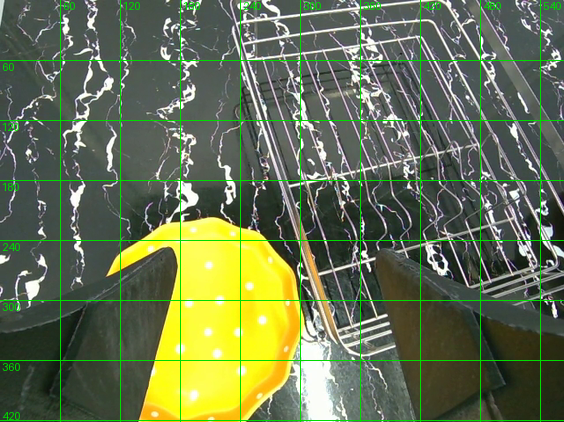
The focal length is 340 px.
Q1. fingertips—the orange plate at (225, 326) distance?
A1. 0.207 meters

